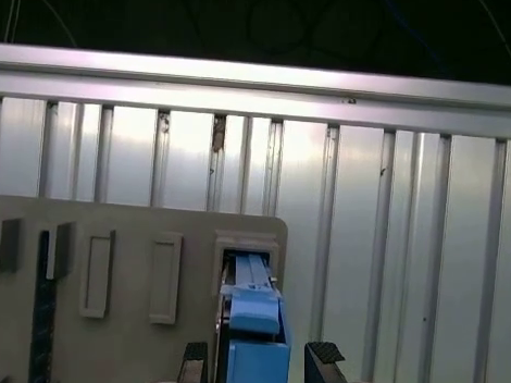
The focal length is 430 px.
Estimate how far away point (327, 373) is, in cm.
13.0
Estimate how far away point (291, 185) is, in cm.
30.5
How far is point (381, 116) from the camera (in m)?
0.304
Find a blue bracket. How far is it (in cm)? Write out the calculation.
Position in the image: (259, 341)
Opposite edges: (229, 338), (289, 337)
Size in pixels = √((289 − 229)² + (338 − 337)²) = 60 px
Real size ≈ 2.1 cm
Distance = focal length × real size ÷ size in pixels = 430 × 2.1 ÷ 60 = 15.1 cm
